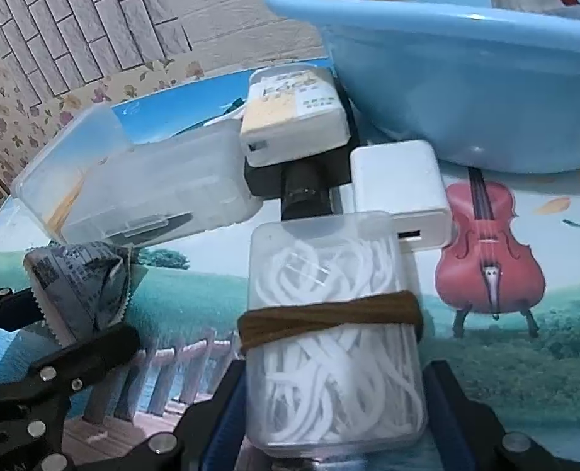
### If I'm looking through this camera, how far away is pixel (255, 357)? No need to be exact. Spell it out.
one hundred fourteen millimetres

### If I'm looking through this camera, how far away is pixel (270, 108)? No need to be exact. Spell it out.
one hundred seventy-four millimetres

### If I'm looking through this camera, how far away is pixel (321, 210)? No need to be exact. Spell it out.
one hundred sixty-three millimetres

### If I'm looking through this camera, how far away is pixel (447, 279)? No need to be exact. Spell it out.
one hundred forty-two millimetres

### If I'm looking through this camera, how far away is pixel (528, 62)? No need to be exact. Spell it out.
ninety-eight millimetres

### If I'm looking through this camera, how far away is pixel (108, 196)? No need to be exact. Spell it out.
two hundred millimetres

